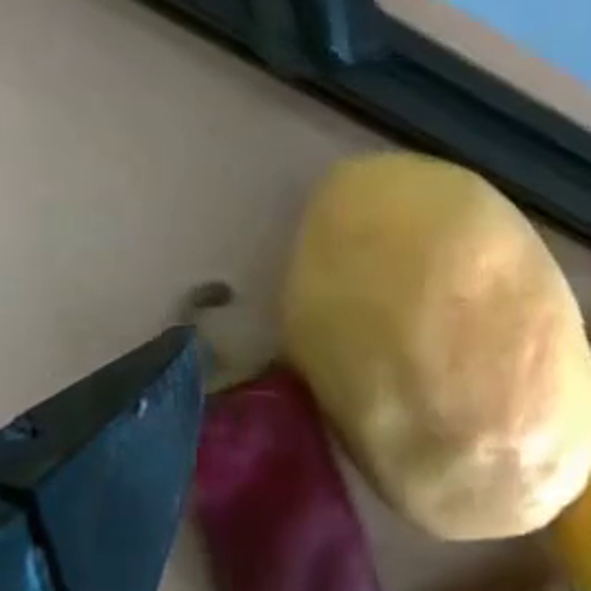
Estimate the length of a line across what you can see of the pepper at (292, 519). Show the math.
Real size ≈ 3.1 cm
Edge pixels: (203, 549), (350, 500)
Size in the image = √((350 − 203)² + (549 − 500)²) = 155 px
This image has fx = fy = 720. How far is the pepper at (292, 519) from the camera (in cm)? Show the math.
Distance from the camera = focal length × real size ÷ size in the image = 720 × 3.1 ÷ 155 = 14.4 cm
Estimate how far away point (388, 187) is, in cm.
13.6
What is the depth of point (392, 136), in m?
0.173
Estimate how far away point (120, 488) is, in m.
0.078
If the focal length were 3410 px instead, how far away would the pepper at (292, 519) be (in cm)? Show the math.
Distance from the camera = focal length × real size ÷ size in the image = 3410 × 3.1 ÷ 155 = 68.2 cm
